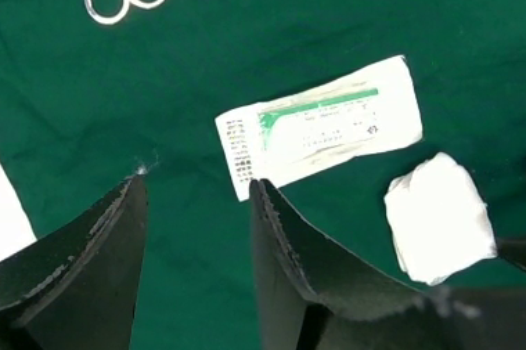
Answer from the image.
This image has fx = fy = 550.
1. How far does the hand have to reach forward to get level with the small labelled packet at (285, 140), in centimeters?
13.4 cm
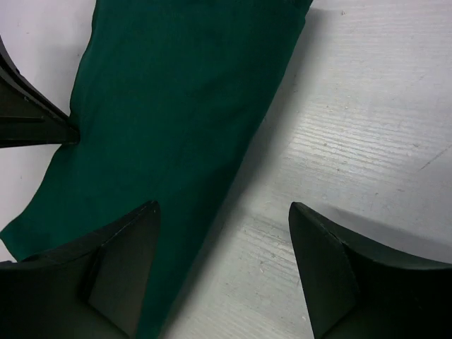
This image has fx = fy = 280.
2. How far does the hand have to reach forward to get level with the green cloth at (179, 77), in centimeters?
9.2 cm
